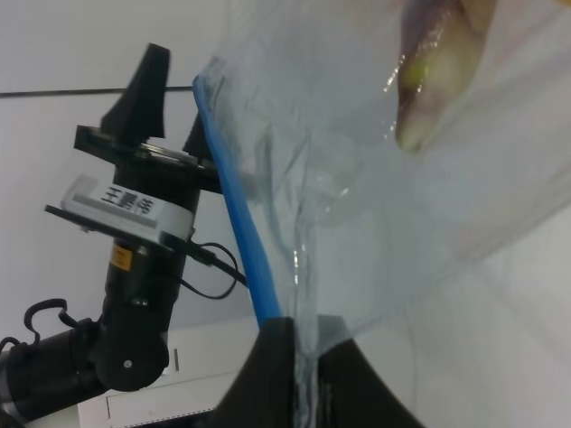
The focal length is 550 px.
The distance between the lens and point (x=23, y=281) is 70.5 cm.
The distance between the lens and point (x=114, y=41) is 57.7 cm.
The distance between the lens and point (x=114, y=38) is 57.4 cm.
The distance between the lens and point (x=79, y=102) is 62.8 cm.
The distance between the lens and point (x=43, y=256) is 69.6 cm.
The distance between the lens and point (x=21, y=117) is 62.4 cm.
